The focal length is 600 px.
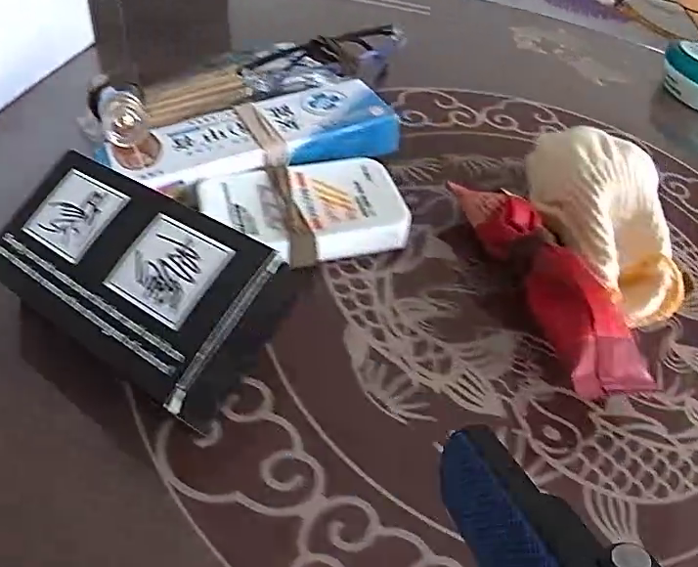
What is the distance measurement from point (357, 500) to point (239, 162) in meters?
0.153

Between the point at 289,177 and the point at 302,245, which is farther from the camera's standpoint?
the point at 289,177

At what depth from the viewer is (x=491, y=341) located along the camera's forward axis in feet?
0.751

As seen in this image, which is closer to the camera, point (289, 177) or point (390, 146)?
point (289, 177)

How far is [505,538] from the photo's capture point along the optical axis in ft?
0.305

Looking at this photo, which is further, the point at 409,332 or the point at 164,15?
the point at 164,15

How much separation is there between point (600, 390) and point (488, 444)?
0.323ft

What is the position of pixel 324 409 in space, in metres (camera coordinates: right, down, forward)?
(-0.008, 0.042, 0.202)

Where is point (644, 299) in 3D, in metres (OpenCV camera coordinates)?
(0.122, 0.007, 0.224)

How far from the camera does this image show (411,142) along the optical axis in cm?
32.1

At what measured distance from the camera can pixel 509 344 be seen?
0.229 meters

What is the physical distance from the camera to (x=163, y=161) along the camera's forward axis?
25.2cm

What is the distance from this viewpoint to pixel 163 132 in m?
0.268

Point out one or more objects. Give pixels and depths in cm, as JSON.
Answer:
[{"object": "black box", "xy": [132, 271], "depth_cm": 17.8}, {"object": "white carton", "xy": [308, 212], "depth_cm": 24.9}, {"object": "blue-and-white carton", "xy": [269, 134], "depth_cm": 26.6}]

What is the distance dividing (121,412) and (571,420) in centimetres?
16.0

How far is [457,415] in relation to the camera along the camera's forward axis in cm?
20.5

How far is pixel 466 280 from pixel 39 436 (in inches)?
6.96

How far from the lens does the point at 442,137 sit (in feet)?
1.075
